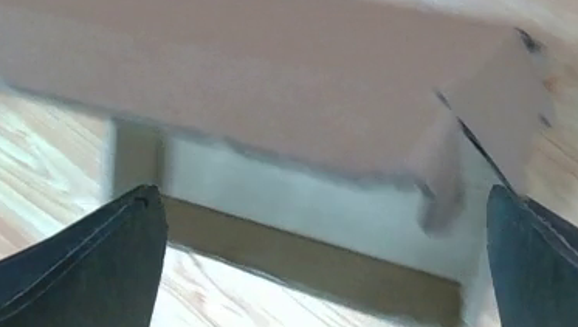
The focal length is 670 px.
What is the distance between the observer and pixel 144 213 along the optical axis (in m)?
0.136

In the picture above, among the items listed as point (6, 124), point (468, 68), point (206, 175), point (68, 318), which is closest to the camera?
point (68, 318)

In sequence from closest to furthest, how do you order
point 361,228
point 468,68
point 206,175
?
point 468,68
point 361,228
point 206,175

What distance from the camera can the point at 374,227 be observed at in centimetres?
22.4

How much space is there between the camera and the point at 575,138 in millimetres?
190

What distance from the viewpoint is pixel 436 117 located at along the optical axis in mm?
109

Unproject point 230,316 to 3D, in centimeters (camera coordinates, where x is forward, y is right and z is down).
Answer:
(25.9, -2.2, 5.8)

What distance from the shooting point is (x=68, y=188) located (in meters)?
0.282

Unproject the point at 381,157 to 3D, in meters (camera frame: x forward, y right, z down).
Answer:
(0.098, 0.014, -0.001)

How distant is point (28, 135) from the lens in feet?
0.936

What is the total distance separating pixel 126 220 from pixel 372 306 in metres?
0.115

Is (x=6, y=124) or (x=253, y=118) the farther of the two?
(x=6, y=124)

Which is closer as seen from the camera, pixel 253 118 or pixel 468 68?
pixel 253 118

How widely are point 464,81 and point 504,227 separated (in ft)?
0.098

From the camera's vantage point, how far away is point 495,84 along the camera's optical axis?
147 millimetres

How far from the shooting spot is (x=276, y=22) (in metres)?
0.162

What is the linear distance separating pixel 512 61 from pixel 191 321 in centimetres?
16.5

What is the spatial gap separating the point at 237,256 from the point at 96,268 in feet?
0.426

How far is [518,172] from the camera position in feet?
0.529

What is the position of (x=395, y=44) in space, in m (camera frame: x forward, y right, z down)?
(0.153, 0.025, -0.028)

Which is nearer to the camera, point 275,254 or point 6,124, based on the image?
point 275,254

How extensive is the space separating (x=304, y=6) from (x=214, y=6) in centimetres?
2.9

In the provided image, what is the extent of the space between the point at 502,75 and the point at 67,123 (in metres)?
0.185
